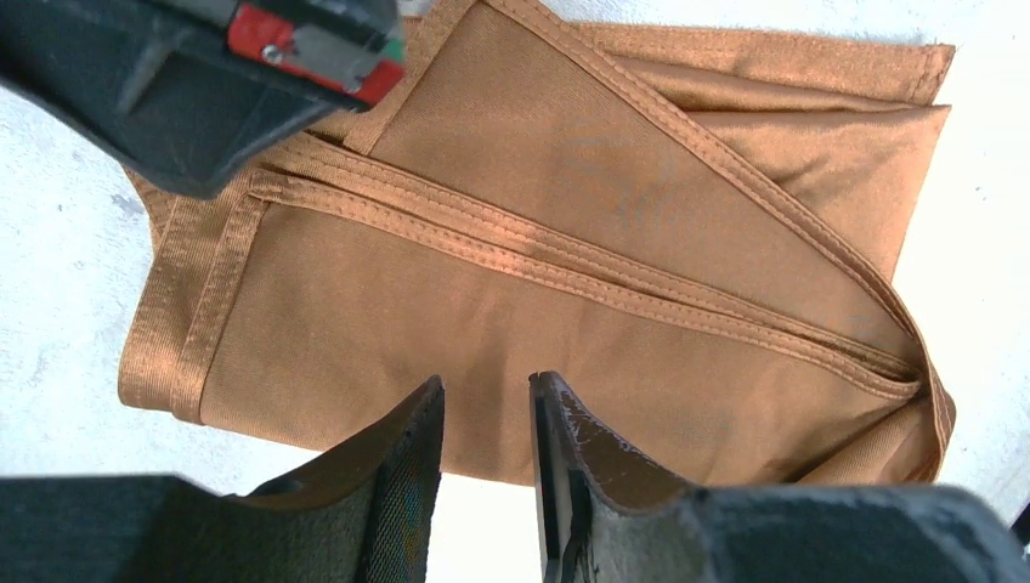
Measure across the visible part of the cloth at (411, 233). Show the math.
True size ≈ 24.8 cm
Opposite edges: (149, 215), (893, 267)
Apparent size = √((893 - 149)² + (267 - 215)²) = 746 px
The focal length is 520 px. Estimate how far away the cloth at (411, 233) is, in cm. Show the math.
Distance = focal length · true size / apparent size = 520 · 24.8 / 746 = 17.3 cm
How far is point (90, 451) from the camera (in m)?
0.192
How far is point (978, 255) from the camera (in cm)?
18.7
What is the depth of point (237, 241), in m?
0.150
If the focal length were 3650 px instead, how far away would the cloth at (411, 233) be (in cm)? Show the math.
Distance = focal length · true size / apparent size = 3650 · 24.8 / 746 = 121.3 cm
